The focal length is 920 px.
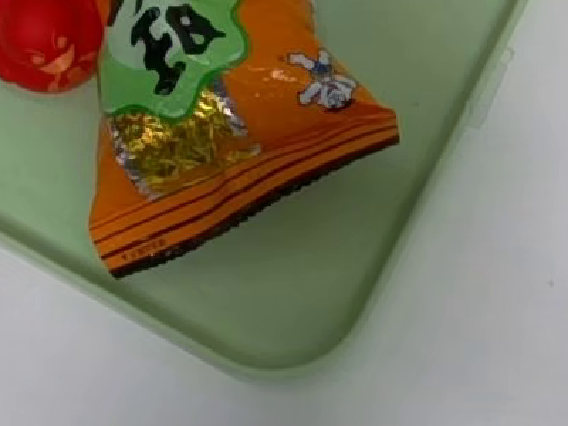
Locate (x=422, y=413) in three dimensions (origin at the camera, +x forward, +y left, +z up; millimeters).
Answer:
(306, -43, -64)

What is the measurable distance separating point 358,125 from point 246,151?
0.117 feet

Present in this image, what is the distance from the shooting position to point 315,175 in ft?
0.902

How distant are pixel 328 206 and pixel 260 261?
3.0 centimetres

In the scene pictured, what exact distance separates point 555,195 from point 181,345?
5.27 inches

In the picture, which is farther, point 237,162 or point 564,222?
point 564,222

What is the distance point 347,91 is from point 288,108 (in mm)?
18

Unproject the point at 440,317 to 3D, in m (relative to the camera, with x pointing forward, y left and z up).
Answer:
(0.311, -0.050, -0.034)

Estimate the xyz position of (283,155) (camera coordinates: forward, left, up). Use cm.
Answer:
(28.3, 0.1, 1.8)

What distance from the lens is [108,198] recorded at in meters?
0.302

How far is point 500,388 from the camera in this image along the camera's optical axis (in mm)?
304

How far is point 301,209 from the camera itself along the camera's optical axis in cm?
32.1

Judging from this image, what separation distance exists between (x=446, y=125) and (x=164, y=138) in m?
0.099

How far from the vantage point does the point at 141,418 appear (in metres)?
0.316

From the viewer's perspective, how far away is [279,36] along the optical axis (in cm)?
28.1

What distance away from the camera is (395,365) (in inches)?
12.18

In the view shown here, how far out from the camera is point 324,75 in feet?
0.910

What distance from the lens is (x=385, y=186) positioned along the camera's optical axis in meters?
0.319
